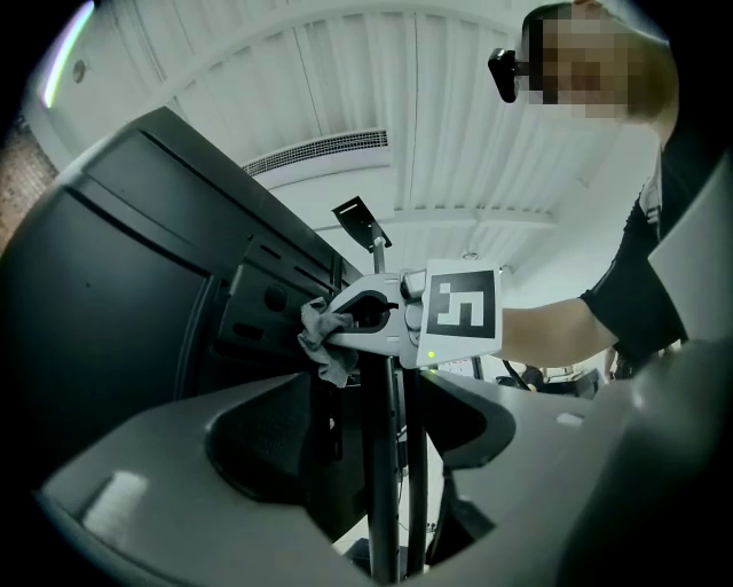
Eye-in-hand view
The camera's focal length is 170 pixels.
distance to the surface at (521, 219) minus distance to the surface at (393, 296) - 143.2 centimetres
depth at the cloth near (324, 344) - 20.1 centimetres
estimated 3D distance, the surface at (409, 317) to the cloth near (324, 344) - 10.7 centimetres
